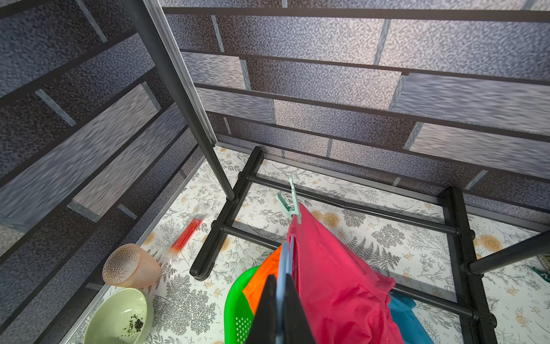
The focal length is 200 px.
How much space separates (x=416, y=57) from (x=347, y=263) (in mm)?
367

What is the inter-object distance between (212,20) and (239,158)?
0.365 metres

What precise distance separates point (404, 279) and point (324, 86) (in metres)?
0.439

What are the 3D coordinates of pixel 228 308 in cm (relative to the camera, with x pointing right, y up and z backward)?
(-8.1, -22.2, -34.4)

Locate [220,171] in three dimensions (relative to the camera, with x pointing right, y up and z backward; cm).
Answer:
(-12.4, 0.1, -45.1)

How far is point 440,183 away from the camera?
519 mm

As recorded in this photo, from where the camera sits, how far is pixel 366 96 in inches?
17.11

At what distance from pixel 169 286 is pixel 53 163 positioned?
333 millimetres

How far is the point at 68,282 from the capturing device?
0.453 m

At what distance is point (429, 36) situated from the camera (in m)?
0.326

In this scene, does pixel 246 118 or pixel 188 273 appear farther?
pixel 246 118

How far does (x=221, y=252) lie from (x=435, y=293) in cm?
47.9

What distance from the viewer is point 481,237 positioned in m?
0.459

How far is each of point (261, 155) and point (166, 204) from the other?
1.074 feet

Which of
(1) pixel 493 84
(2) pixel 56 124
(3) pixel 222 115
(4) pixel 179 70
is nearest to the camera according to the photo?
(1) pixel 493 84

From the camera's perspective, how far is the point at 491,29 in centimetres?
29.3

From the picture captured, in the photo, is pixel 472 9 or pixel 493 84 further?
pixel 493 84

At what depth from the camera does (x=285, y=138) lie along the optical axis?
621 millimetres

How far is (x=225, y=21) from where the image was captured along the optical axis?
1.413 feet

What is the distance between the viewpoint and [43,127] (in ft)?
1.163

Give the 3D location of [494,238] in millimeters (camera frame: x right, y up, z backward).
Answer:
(515, -146, -456)

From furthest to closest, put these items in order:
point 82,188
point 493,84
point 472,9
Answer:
point 82,188 > point 493,84 > point 472,9

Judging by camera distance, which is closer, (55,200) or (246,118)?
(55,200)
